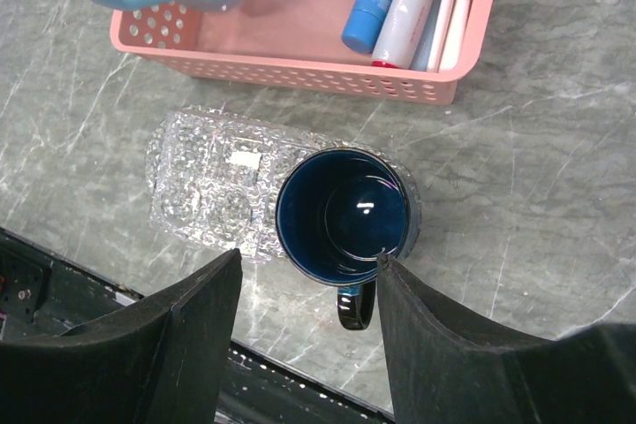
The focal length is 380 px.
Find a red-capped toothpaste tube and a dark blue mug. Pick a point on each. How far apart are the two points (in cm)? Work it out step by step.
Red-capped toothpaste tube: at (401, 31), depth ≈ 29.3 cm
Dark blue mug: at (346, 208), depth ≈ 32.2 cm
Offset across the image ≈ 14.1 cm
Depth offset = 32.2 - 29.3 = 2.9 cm
Straight-line distance = √(offset across the image² + depth offset²) = √(14.1² + 2.9²) = 14.4 cm
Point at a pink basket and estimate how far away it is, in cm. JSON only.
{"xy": [268, 43], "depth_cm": 36.6}
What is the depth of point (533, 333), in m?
0.28
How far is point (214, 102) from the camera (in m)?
0.39
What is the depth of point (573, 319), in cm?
27.6
